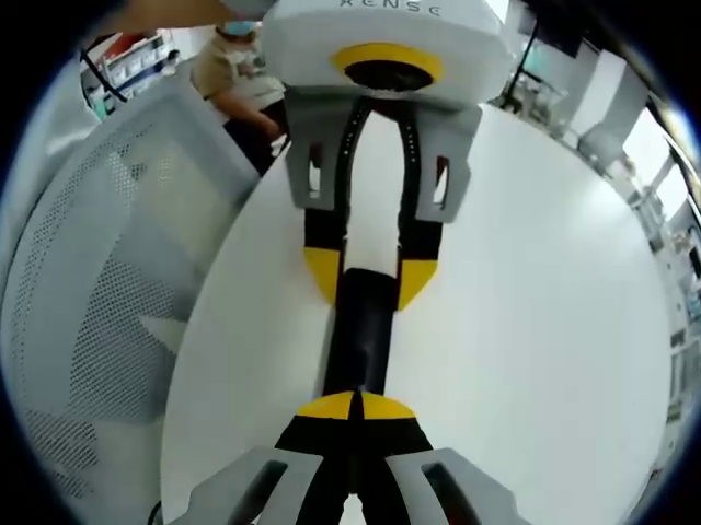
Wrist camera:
- Is the point at [450, 396] less than 0.2 m from the camera?
- Yes
- How far away does the point at [342, 181] sit from the point where this was shot? Answer in m.
- ~0.110 m
- dist the point at [184, 131] to the point at [474, 142]? Answer in m.
- ~0.378 m
- Would you say the point at [474, 142] or the point at [184, 131] is farther from the camera?
- The point at [474, 142]
